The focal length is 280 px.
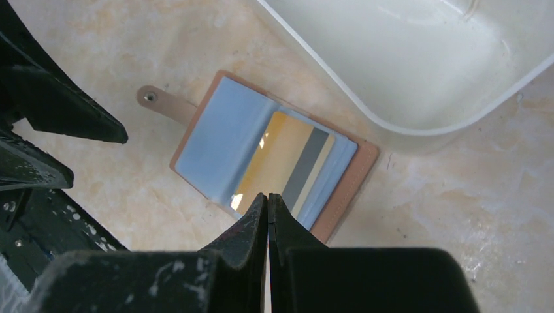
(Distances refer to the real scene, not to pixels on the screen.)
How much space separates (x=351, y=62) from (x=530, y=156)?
12.6cm

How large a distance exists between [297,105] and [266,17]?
0.289 ft

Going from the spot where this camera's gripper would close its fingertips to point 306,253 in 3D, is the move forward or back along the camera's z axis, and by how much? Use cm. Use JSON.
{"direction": "back", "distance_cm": 11.6}

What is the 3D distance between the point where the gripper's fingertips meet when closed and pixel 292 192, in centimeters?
6.2

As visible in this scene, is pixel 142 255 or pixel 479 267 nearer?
pixel 142 255

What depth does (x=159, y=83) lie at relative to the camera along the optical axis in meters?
0.294

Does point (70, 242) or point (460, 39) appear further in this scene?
point (70, 242)

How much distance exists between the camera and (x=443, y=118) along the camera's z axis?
0.598ft

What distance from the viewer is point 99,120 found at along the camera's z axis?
7.04 inches

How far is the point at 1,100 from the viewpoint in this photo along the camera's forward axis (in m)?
0.190

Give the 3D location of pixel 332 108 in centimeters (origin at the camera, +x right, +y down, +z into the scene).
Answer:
(4.2, -3.8, 21.4)

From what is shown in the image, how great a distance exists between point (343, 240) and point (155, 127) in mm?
213

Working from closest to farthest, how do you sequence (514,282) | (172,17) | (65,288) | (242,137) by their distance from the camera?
(65,288) → (514,282) → (242,137) → (172,17)

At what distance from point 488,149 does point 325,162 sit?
100mm

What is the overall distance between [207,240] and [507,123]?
0.233 meters

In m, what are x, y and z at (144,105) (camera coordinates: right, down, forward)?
(-0.142, -0.057, 0.299)

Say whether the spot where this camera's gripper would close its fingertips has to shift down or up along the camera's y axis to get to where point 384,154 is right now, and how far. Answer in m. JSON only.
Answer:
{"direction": "up", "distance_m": 0.023}

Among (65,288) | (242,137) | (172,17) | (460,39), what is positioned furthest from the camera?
(172,17)

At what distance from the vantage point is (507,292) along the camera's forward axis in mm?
158

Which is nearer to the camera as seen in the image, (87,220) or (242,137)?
(242,137)

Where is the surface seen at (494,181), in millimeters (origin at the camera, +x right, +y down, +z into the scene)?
(130, 14, 167)

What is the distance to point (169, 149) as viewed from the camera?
0.905 feet

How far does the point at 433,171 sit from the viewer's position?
18.1cm

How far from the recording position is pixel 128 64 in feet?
1.048

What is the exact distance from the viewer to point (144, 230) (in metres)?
0.277

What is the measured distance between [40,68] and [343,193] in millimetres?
206

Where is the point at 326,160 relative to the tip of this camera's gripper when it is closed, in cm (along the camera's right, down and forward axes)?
(3.9, -1.9, 5.3)
